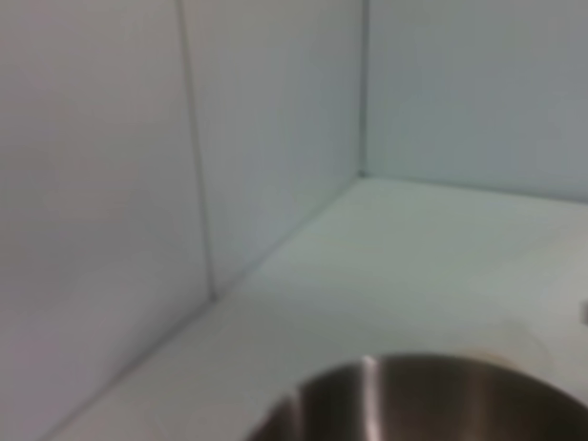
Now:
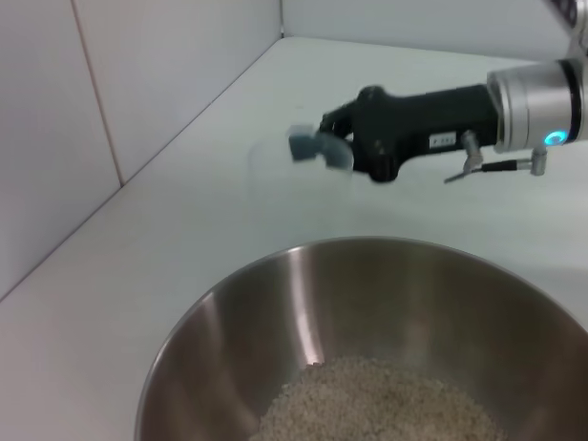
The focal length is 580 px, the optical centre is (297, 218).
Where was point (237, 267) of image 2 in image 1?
[312, 378]
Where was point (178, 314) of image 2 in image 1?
[257, 417]
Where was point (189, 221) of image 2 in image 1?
[271, 333]
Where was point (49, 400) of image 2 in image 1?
out of view
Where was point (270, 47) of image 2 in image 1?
[351, 183]
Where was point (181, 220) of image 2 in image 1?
[264, 330]
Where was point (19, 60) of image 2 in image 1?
[151, 187]
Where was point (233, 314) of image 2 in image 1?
[312, 413]
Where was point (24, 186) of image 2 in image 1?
[138, 290]
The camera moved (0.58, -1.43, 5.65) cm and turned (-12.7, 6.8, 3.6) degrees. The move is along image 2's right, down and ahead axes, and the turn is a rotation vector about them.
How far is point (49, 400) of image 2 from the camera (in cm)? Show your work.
In image 1: out of view, so can't triangulate
Depth: about 37.7 cm
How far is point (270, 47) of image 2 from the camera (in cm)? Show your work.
In image 1: (351, 183)
Lens distortion: small
With the camera's turn undone = (351, 183) rotated by (12.7, -6.8, -3.6) degrees = (276, 49)
Parallax in x = 276 - 270 = 6 px, too small to triangulate
Depth: about 81.1 cm
